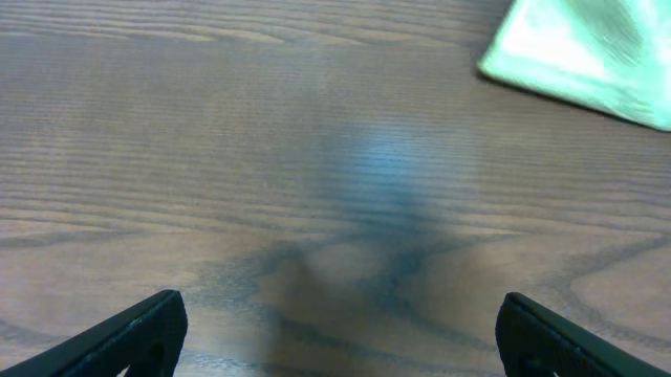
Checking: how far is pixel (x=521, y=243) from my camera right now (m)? It's about 0.225 m away.
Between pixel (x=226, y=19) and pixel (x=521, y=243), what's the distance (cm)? Around 31.1 cm.
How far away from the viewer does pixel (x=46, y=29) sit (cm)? The camera is 30.1 cm from pixel (x=46, y=29).
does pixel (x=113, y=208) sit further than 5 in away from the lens yes
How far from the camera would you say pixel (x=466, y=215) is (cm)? That's 23.3 cm.
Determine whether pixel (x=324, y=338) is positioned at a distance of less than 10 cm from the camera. no
